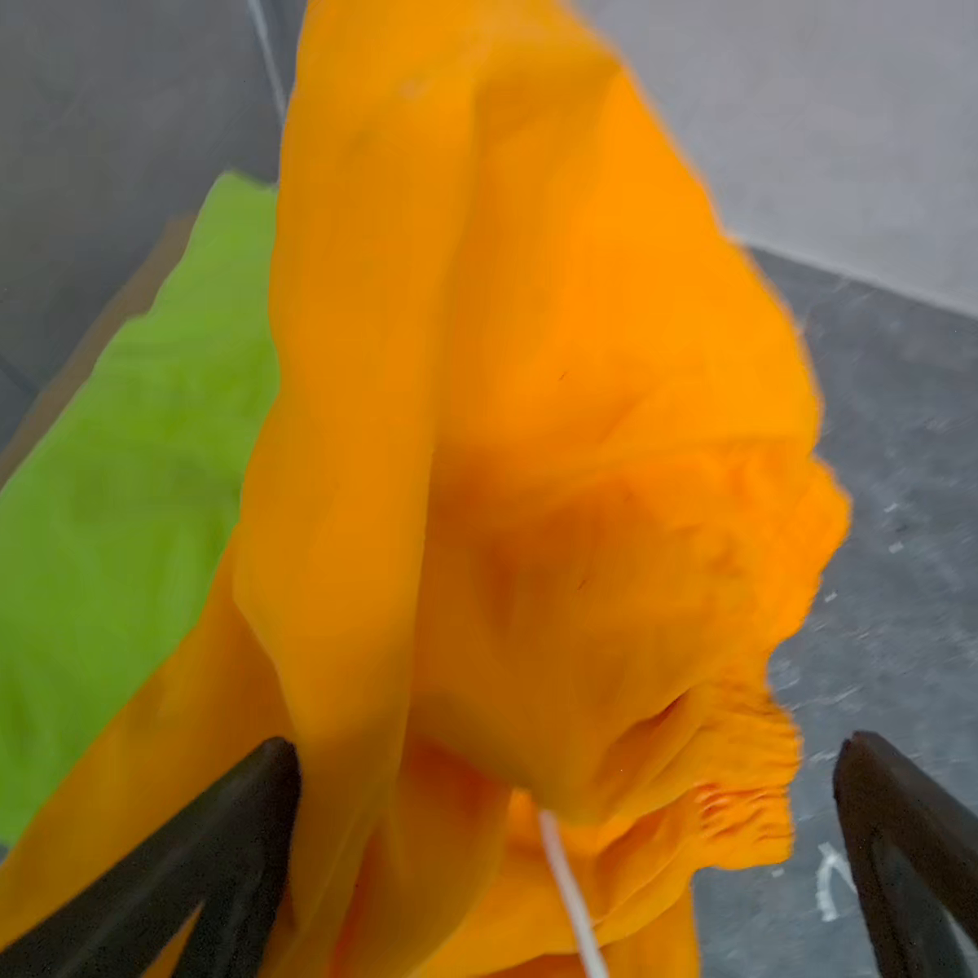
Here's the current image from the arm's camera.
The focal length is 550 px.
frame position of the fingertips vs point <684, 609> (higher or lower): Lower.
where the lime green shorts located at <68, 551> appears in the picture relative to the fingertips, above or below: Above.
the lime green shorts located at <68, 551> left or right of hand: Left.
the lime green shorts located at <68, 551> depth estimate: 17.8 centimetres.
